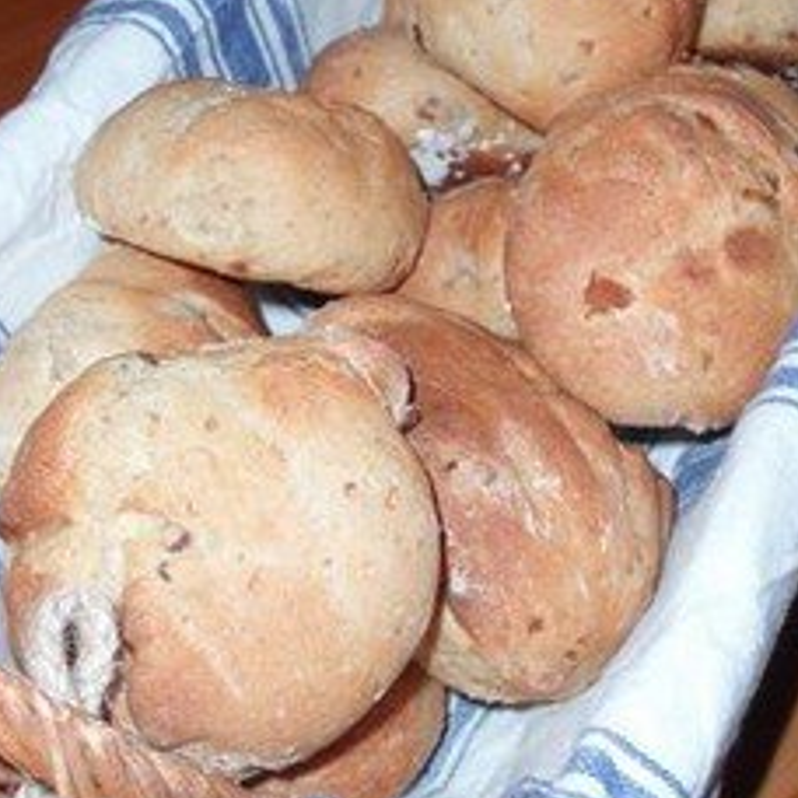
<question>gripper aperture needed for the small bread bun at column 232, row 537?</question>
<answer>8.0 cm</answer>
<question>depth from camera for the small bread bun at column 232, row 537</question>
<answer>42.3 cm</answer>
